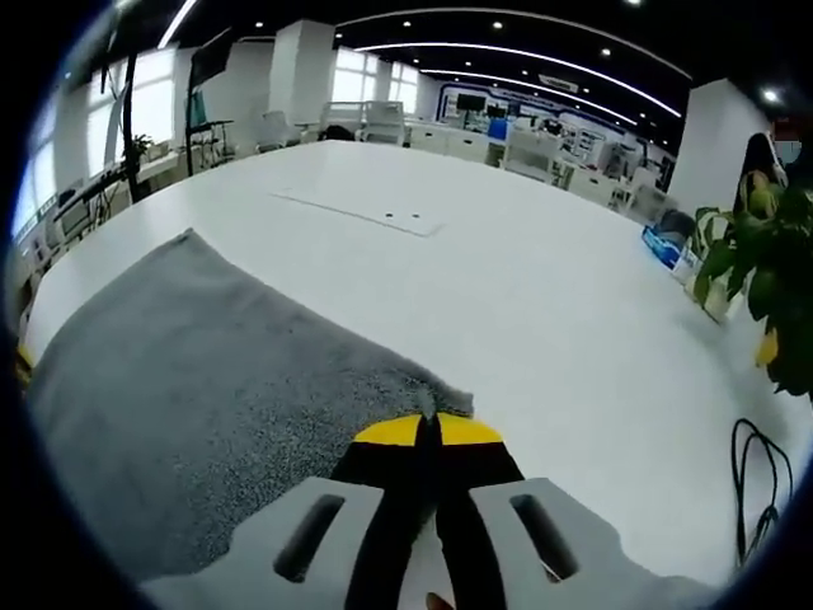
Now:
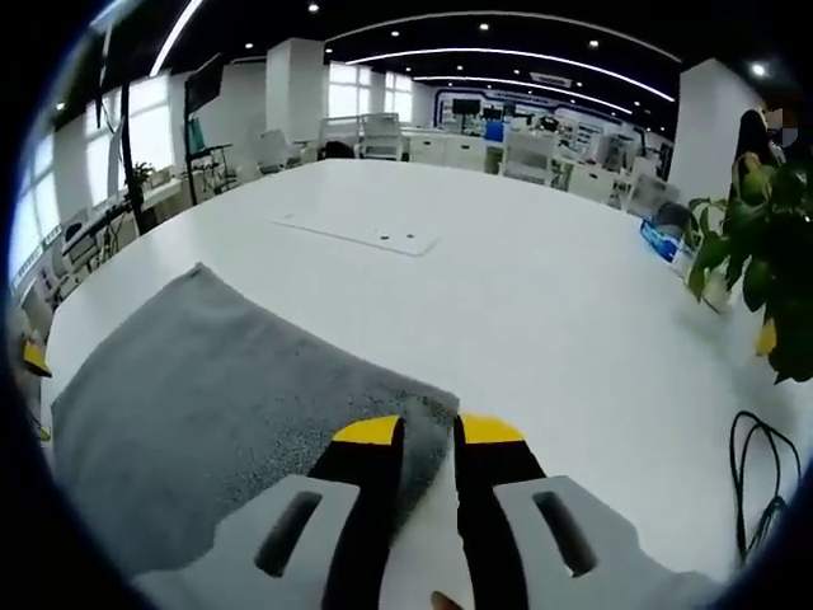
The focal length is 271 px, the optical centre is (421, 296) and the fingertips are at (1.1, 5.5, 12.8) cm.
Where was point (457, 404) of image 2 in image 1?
[469, 401]
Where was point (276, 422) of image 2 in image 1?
[261, 409]
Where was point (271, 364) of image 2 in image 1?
[262, 338]
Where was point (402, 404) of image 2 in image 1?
[411, 395]
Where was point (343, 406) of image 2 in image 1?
[346, 395]
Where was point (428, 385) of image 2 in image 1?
[431, 373]
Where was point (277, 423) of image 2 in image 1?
[262, 410]
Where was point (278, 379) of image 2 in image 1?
[270, 356]
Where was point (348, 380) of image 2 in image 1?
[350, 363]
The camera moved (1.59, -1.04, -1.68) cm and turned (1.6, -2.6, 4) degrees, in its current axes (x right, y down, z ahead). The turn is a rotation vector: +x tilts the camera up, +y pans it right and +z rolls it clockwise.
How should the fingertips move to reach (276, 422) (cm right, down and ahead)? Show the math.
Same point in image 1: (261, 409)
Lens distortion: too large to triangulate
Estimated depth ≈ 13.7 cm
Right of the camera ≈ -9.1 cm
Down from the camera ≈ 7.9 cm
From the fingertips = (right, down, depth) − fingertips = (-9.1, 7.9, 13.7) − (1.1, 5.5, 12.8) = (-10.2, 2.4, 0.9) cm
Between the fingers? no
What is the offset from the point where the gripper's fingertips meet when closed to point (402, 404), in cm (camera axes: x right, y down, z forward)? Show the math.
Same point in image 1: (411, 395)
Lens distortion: small
Without the rotation = (411, 395) rotated by (-1.6, 2.6, -4) degrees = (431, 404)
Parallax in x = 431 − 402 = 29 px
Pixels from centre = 431 − 421 = 10 px
Depth = (focal length × move right − pixels from centre × move ahead) ÷ parallax = (271 × 1.59 − 10 × (-1.68)) ÷ 29 = (430.89 − (-16.8)) ÷ 29 = 447.69 ÷ 29 = 15.4 cm
Right of the camera ≈ -1.2 cm
Down from the camera ≈ 6.6 cm
From the fingertips = (right, down, depth) − fingertips = (-1.2, 6.6, 15.4) − (1.1, 5.5, 12.8) = (-2.3, 1.1, 2.6) cm
Between the fingers? no
